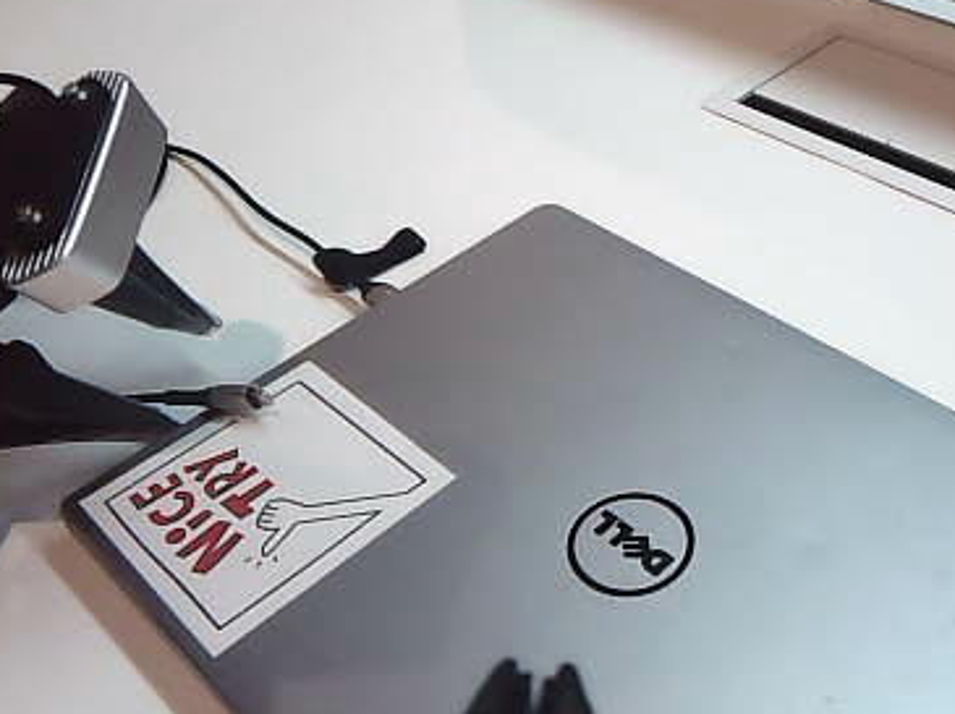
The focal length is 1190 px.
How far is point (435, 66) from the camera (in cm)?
67.9
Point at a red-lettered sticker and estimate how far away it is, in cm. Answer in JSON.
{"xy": [247, 511], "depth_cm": 39.2}
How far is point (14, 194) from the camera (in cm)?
33.7
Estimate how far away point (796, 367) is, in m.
0.431
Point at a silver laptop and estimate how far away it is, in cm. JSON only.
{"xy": [875, 647], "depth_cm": 33.8}
